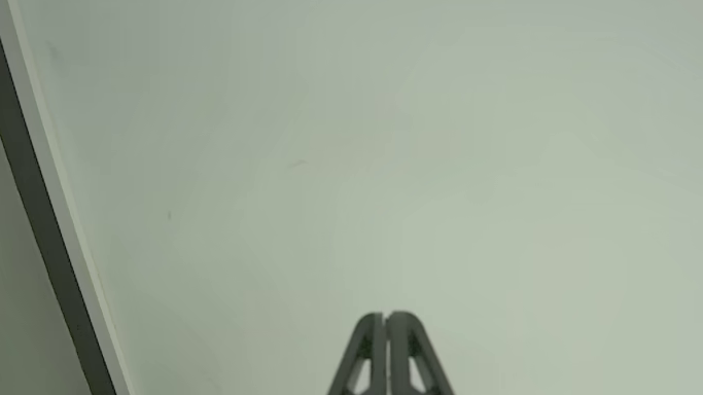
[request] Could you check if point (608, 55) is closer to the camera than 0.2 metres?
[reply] No.
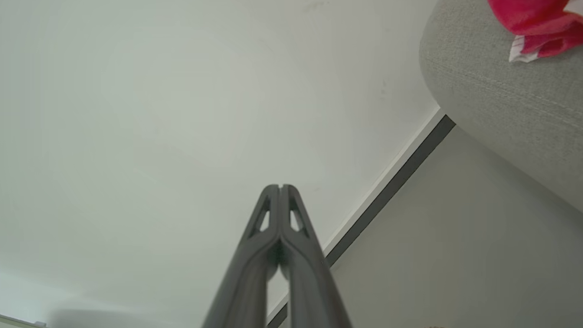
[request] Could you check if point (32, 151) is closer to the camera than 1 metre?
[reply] Yes.
